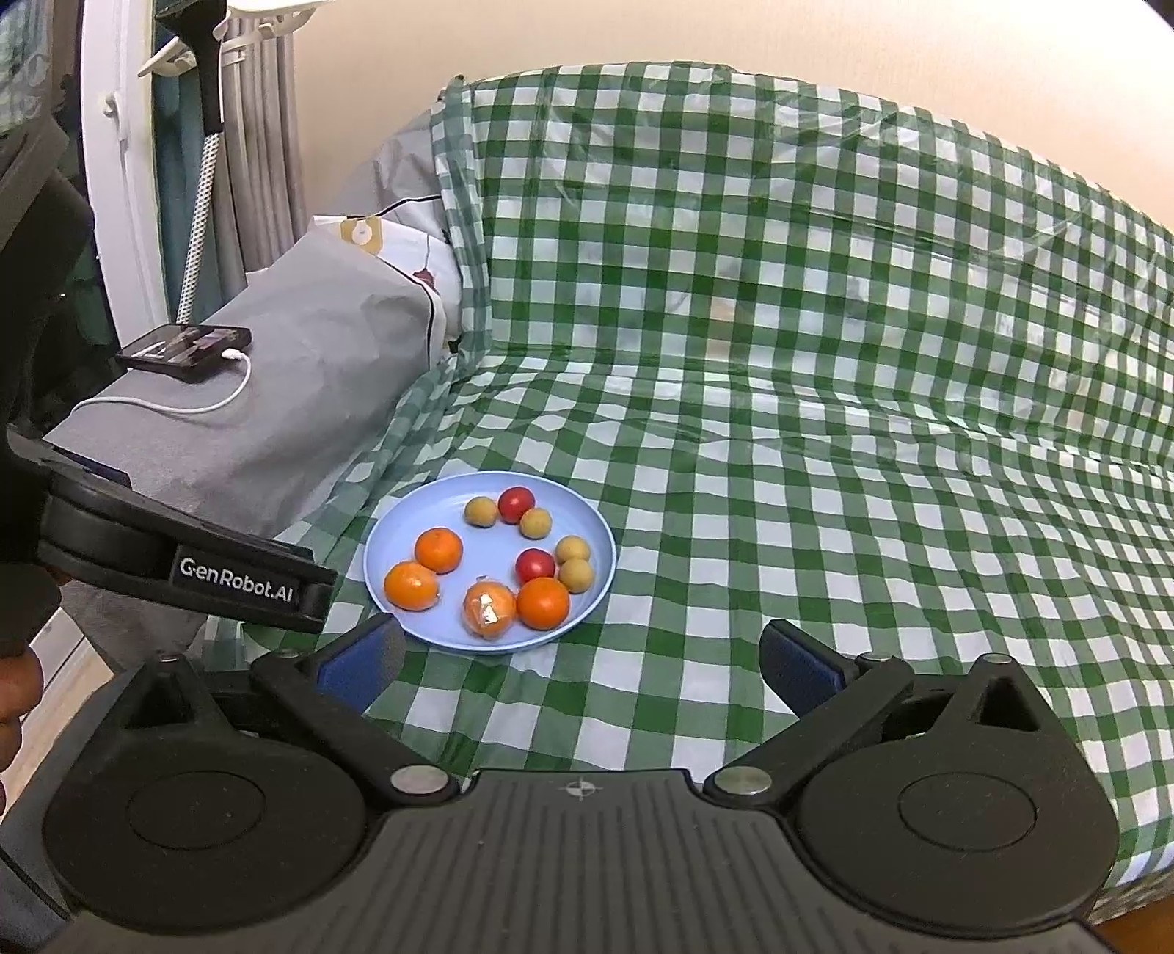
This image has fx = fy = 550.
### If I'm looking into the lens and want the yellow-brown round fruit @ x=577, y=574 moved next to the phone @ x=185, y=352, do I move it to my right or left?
right

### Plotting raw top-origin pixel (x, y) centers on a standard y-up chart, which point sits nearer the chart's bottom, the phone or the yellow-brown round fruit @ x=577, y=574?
the phone

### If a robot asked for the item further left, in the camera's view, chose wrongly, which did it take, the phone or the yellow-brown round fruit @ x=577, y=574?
the yellow-brown round fruit

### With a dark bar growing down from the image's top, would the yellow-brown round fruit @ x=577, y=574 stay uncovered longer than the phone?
yes

